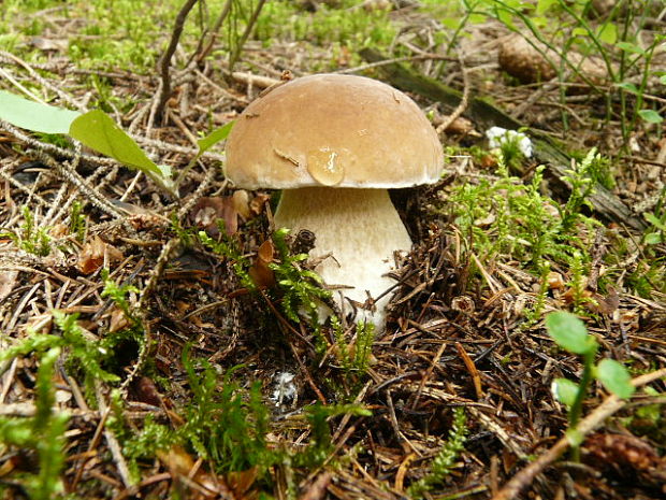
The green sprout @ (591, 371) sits 16 cm from the camera.
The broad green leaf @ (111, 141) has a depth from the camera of 24 cm.
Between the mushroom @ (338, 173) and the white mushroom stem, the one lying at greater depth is the white mushroom stem.
